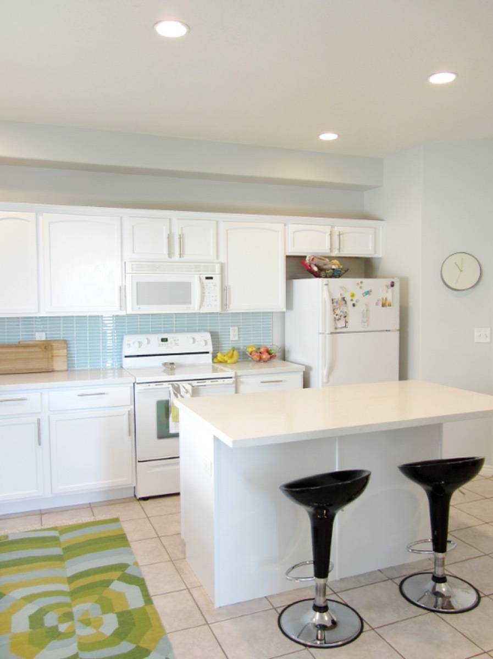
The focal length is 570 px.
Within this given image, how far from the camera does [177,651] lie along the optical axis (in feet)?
7.57

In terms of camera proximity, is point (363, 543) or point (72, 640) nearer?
point (72, 640)

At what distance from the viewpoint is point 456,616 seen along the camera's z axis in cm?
254

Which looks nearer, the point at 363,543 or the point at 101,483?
the point at 363,543

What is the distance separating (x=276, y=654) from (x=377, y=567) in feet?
2.91

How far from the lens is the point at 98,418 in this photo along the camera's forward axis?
12.8ft

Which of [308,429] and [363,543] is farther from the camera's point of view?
[363,543]

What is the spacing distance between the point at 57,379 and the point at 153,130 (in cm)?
189

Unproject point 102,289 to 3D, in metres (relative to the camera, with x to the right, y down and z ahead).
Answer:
(-1.05, -0.30, 4.14)

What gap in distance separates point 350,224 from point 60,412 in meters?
2.80

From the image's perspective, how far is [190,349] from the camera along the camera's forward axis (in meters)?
4.62

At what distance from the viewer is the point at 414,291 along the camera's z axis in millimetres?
4586

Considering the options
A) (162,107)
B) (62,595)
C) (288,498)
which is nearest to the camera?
(288,498)

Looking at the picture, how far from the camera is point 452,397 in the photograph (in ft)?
10.2

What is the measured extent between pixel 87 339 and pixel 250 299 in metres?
1.32

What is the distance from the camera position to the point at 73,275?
13.3ft

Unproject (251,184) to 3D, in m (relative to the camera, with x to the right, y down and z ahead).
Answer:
(0.04, -1.24, 4.86)

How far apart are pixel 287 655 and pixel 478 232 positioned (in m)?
3.50

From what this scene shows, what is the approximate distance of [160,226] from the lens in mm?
4238

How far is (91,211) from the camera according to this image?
4.06 meters

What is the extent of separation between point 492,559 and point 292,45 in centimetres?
286

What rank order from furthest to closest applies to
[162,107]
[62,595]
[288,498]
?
1. [162,107]
2. [62,595]
3. [288,498]

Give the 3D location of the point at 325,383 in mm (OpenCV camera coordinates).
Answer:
(613, 422, 4418)
